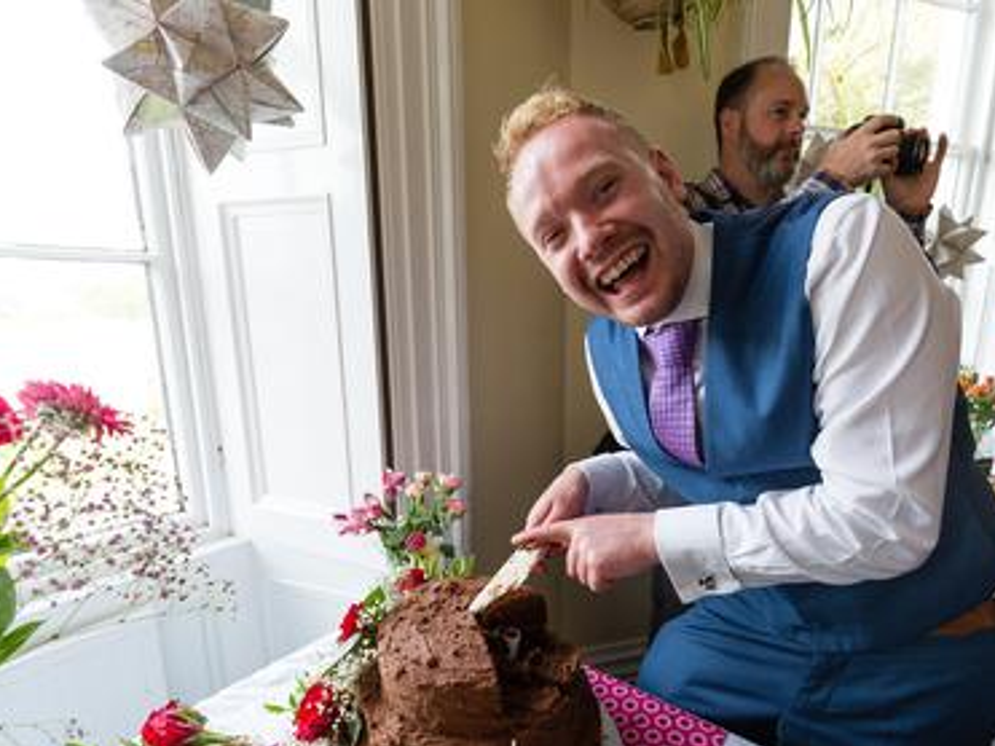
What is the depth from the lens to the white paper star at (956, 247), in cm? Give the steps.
Opposite edges: (947, 206), (947, 278)
Real size across the line of sight ≈ 21.4 cm
Size in the image = 278 - 206 = 72 px
Focal length ≈ 620 px
Distance = focal length × real size / size in the image = 620 × 21.4 / 72 = 184.3 cm
